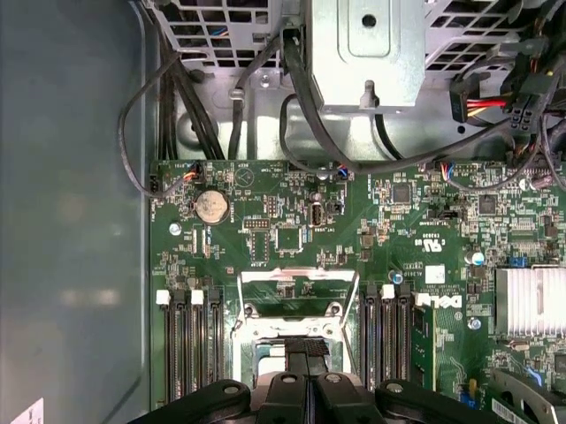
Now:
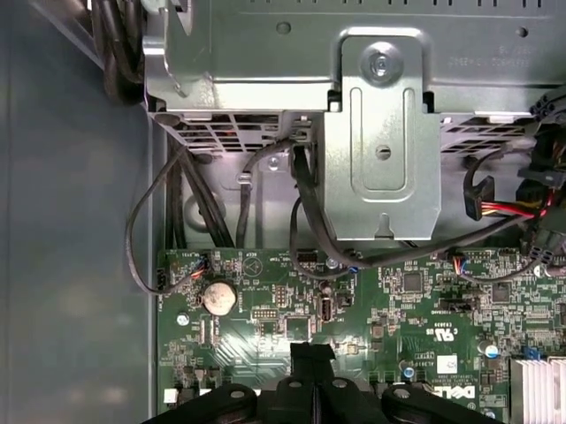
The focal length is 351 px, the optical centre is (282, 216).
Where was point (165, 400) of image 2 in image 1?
[158, 301]
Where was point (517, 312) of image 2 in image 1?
[503, 224]
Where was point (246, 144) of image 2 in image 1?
[238, 51]
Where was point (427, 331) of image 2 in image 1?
[416, 242]
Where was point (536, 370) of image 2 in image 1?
[520, 278]
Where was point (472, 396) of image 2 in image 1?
[459, 305]
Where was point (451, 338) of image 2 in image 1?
[439, 249]
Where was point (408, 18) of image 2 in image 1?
out of view
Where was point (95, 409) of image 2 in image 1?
[87, 278]
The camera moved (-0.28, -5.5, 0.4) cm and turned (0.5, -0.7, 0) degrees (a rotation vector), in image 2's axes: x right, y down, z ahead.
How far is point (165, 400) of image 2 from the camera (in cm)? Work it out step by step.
Match in image 1: (158, 301)
Lens distortion: small
Corrected for the turn = (158, 301) rotated by (-0.5, 0.7, 0) degrees = (163, 304)
Shift in y = 304 - 400 = -96 px
Pixels from centre = 304 - 216 = 88 px
Depth = (focal length × move down - pixels from centre × move ahead) / shift = (351 × (-5.5) - 88 × 0.4) / (-96) = (-1930.5 - 35.2) / (-96) = -1965.7 / (-96) = 20.5 cm
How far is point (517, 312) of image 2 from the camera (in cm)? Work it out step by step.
Match in image 1: (503, 224)
Lens distortion: small
Corrected for the turn = (503, 224) rotated by (-0.5, 0.7, 0) degrees = (509, 227)
Shift in y = 227 - 312 = -85 px
Pixels from centre = 227 - 216 = 11 px
Depth = (focal length × move down - pixels from centre × move ahead) / shift = (351 × (-5.5) - 11 × 0.4) / (-85) = (-1930.5 - 4.4) / (-85) = -1934.9 / (-85) = 22.8 cm
